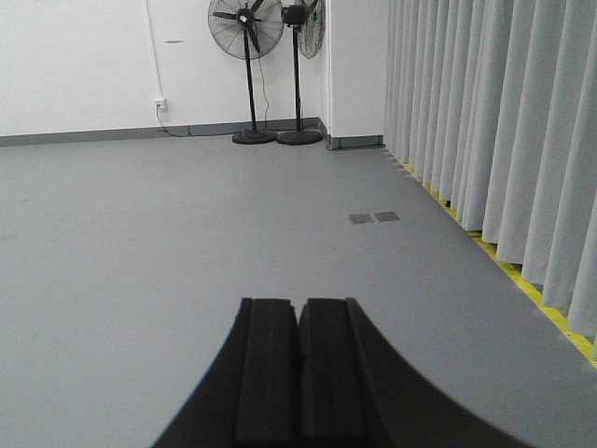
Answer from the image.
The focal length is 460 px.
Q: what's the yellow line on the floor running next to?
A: it runs along the floor under the bottom edge of the long pale curtain.
Q: How far from the spot at (54, 19) is the yellow floor strip located at (522, 280)?
A: Straight line: 3.89 m.
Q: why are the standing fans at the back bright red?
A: they aren't red, they're dark
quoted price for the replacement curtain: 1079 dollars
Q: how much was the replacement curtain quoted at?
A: 1079 dollars
Q: Looking at this photo, would you say the spot at (270, 317) is nearer to the camera than the spot at (581, 87)?
A: yep
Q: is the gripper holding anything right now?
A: no, nothing
Q: Need to know the nearer one: the yellow floor strip located at (522, 280) or the spot at (225, 86).
A: The yellow floor strip located at (522, 280) is in front.
